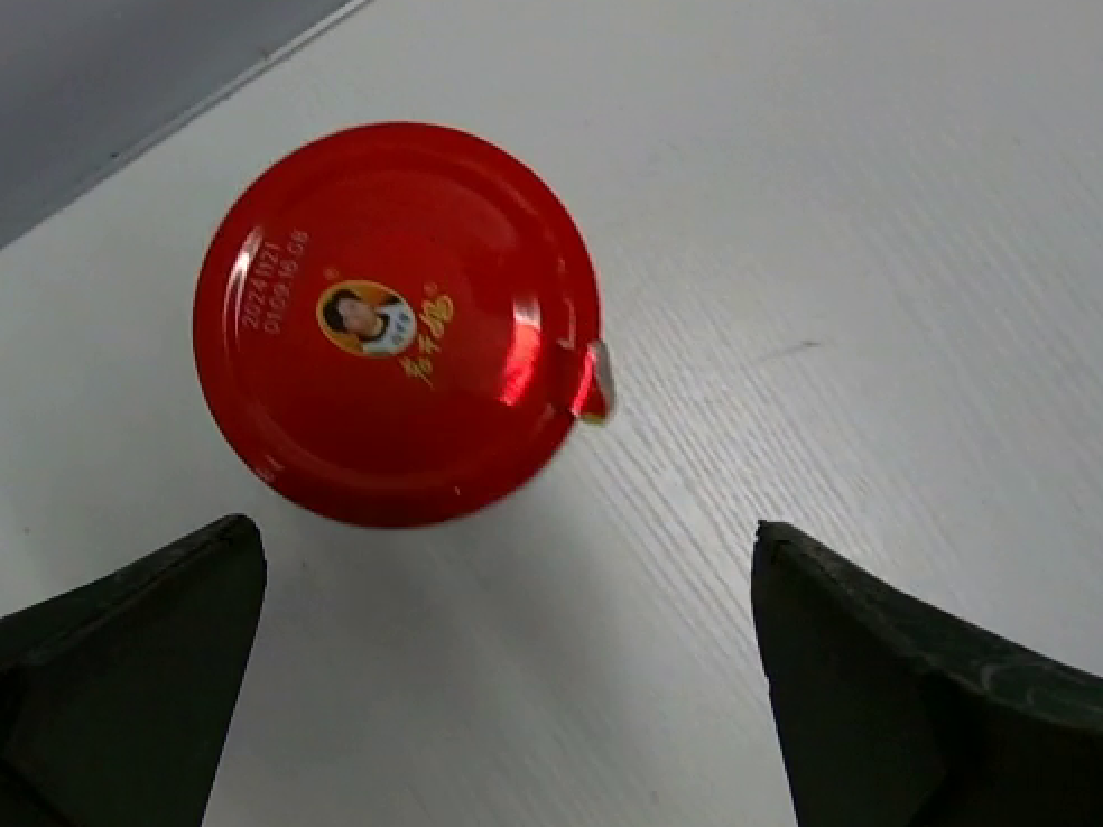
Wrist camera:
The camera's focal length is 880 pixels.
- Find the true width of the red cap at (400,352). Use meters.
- Best guess: 0.06 meters.
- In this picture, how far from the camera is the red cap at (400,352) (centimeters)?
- Roughly 14 centimeters.
